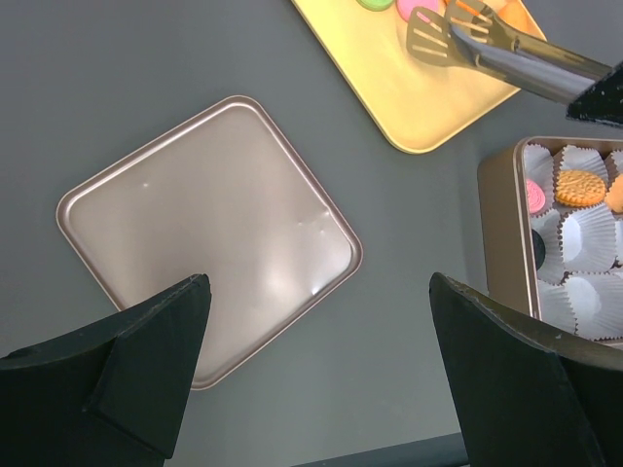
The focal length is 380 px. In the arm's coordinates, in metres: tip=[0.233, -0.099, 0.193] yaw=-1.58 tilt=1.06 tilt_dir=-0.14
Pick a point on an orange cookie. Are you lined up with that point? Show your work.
Orange cookie: pixel (580, 189)
Going straight down, the gripper lands at: (273, 293)
Error right in the picture ≈ 0.291 m
Error up in the picture ≈ 0.099 m
Picture right, in the arm's axes = (cos(yaw), sin(yaw)) = (cos(-1.58), sin(-1.58)) = (-0.009, -1.000)
Picture up, in the arm's axes = (-sin(yaw), cos(yaw)) = (1.000, -0.009)
Move = error right × picture right + error up × picture up = 0.291 × (-0.009, -1.000) + 0.099 × (1.000, -0.009) = (0.096, -0.292) m
Goal = tip + move = (0.233, -0.099) + (0.096, -0.292) = (0.329, -0.391) m
Length of the move = √(0.096² + (-0.292)²) = 0.307 m
Lined up (within 0.02 m)? 0.307 ≥ 0.02, so no
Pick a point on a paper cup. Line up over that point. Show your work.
Paper cup: pixel (587, 229)
Going straight down, the gripper lands at: (273, 293)
Error right in the picture ≈ 0.294 m
Error up in the picture ≈ 0.060 m
Picture right, in the arm's axes = (cos(yaw), sin(yaw)) = (cos(-1.58), sin(-1.58)) = (-0.009, -1.000)
Picture up, in the arm's axes = (-sin(yaw), cos(yaw)) = (1.000, -0.009)
Move = error right × picture right + error up × picture up = 0.294 × (-0.009, -1.000) + 0.060 × (1.000, -0.009) = (0.057, -0.295) m
Goal = tip + move = (0.233, -0.099) + (0.057, -0.295) = (0.290, -0.394) m
Length of the move = √(0.057² + (-0.295)²) = 0.300 m
Already lined up (within 0.02 m)? 0.300 ≥ 0.02, so no
